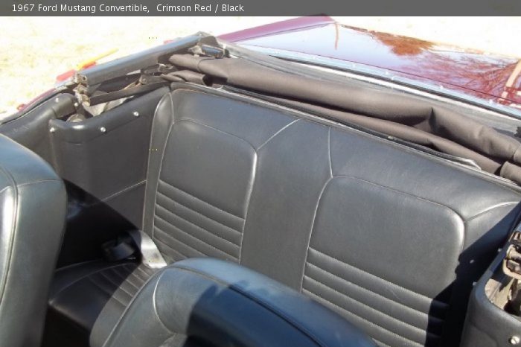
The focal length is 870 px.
### Estimate the real-world distance between the folded convertible top at pixel 379,114 and the interior side panel at pixel 103,173. In feet, please. Round it.
Close to 3 ft.

